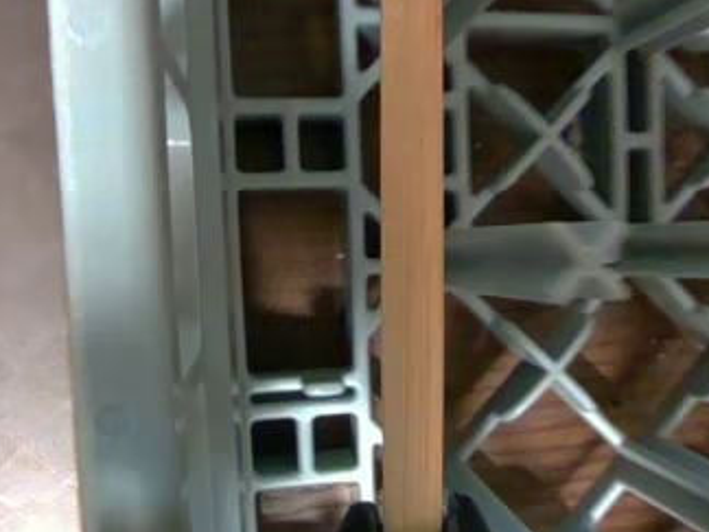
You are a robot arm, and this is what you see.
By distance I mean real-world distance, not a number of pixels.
Distance (the spot at pixel (x=672, y=128), the spot at pixel (x=355, y=215)): 85 mm.
Distance (the spot at pixel (x=132, y=340), the spot at pixel (x=596, y=16)): 142 mm.
Distance (the spot at pixel (x=263, y=202), the spot at pixel (x=657, y=160)): 96 mm.
the spot at pixel (x=672, y=128) range from camera: 176 mm.
camera depth of the spot at pixel (x=596, y=16): 169 mm.
the spot at pixel (x=574, y=263) camera distance: 87 mm.
